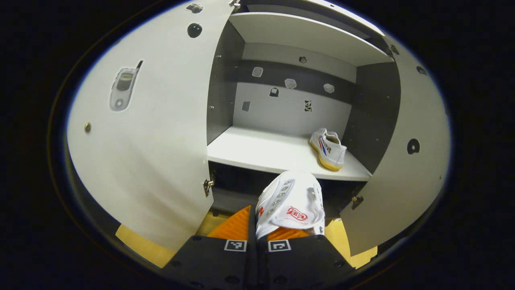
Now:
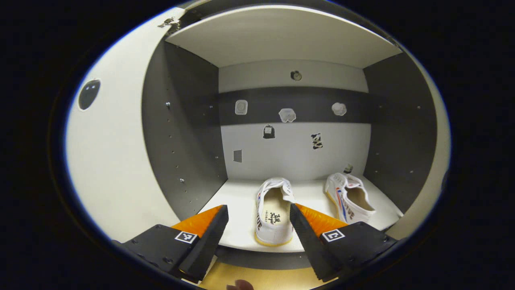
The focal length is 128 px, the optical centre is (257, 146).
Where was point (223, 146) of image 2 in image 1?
[235, 97]
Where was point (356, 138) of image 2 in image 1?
[338, 111]
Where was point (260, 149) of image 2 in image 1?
[265, 103]
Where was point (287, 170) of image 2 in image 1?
[282, 123]
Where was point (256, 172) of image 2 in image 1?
[257, 121]
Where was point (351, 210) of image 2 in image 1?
[329, 147]
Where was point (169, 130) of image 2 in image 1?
[216, 72]
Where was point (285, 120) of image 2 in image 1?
[288, 86]
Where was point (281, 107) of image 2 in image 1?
[287, 77]
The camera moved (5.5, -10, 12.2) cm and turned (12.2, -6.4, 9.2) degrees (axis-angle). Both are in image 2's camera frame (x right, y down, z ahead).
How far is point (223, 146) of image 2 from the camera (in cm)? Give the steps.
In image 1: (235, 97)
Lens distortion: too large to triangulate
Depth ≈ 40.8 cm
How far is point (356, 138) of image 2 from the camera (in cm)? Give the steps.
In image 1: (338, 111)
Lens distortion: too large to triangulate
Depth ≈ 31.4 cm
